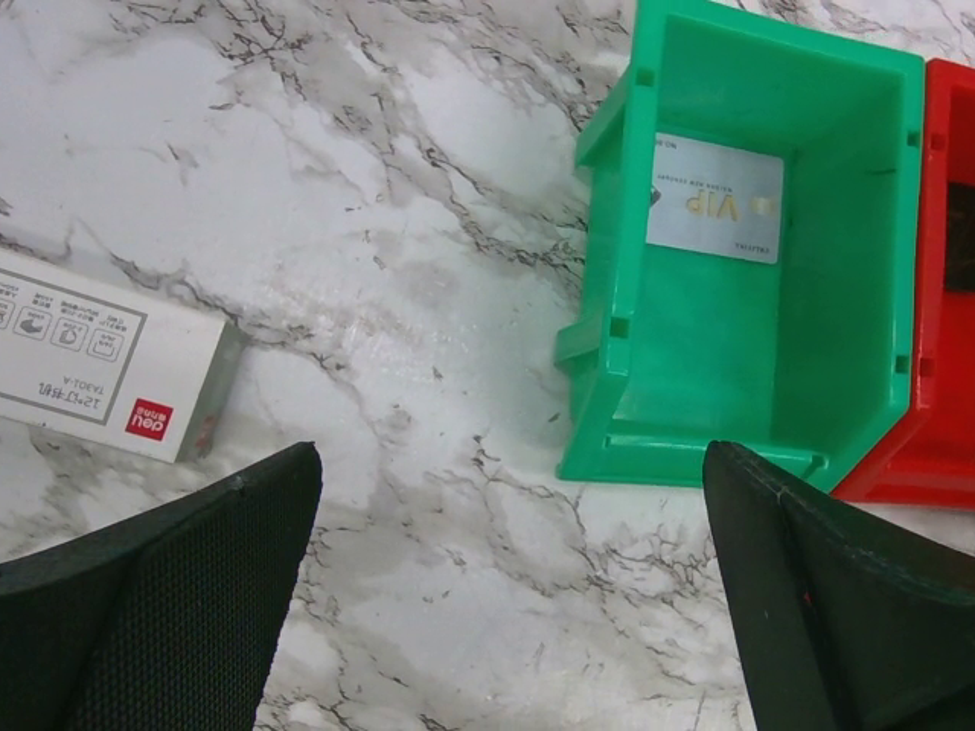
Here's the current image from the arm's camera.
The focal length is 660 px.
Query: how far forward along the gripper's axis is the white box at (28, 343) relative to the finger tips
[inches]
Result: 2.8 inches
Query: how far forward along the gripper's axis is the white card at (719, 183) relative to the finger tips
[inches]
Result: 7.5 inches
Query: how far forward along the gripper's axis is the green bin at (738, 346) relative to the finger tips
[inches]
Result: 5.1 inches
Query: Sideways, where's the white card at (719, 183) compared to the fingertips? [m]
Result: right by 0.094 metres
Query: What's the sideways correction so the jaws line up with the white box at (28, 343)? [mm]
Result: left by 169 millimetres
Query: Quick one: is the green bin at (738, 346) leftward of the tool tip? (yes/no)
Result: no
